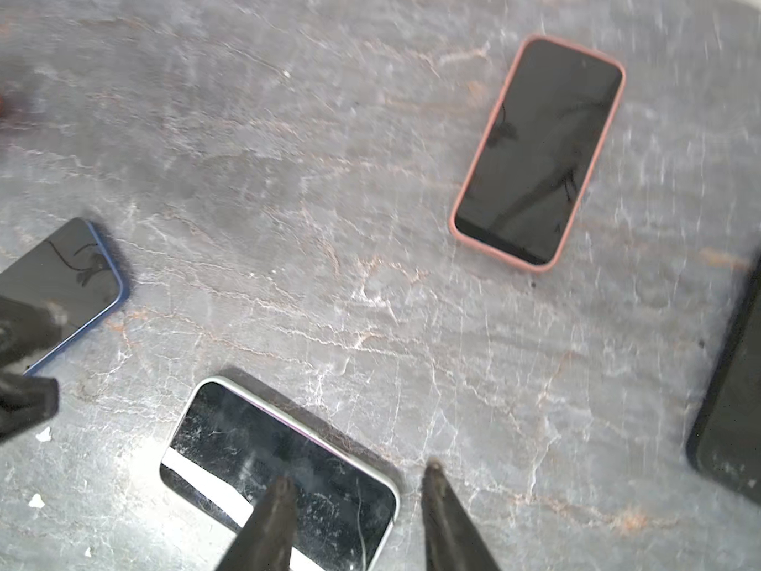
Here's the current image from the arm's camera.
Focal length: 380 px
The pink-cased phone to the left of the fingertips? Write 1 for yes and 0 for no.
0
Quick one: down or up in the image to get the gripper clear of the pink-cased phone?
Down
